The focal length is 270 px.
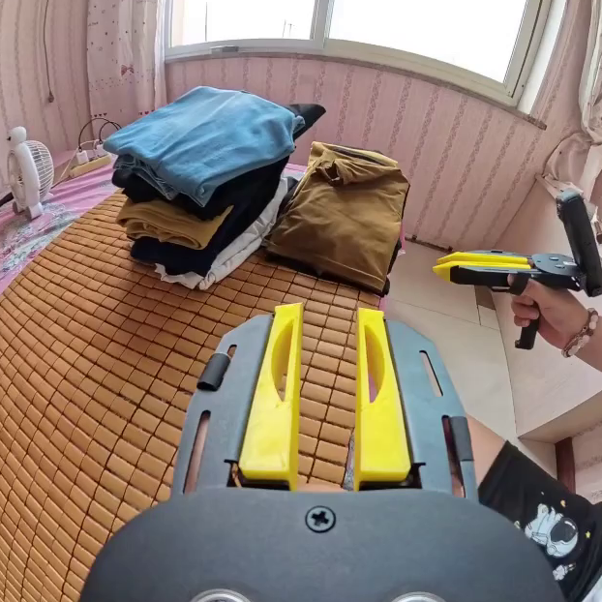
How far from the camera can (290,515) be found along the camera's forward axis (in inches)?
1.81

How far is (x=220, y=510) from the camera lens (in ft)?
0.154

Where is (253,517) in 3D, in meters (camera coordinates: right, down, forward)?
(-0.011, 0.044, 0.046)

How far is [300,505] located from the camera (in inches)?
1.88

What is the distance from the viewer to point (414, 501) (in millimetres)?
46

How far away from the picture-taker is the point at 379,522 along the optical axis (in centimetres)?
4.3

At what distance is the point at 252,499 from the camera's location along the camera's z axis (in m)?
0.049

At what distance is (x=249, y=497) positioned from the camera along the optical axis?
0.050 m

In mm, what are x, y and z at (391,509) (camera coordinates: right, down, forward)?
(18, 44, 45)

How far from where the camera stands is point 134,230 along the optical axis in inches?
17.33

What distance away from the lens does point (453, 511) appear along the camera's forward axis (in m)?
0.042
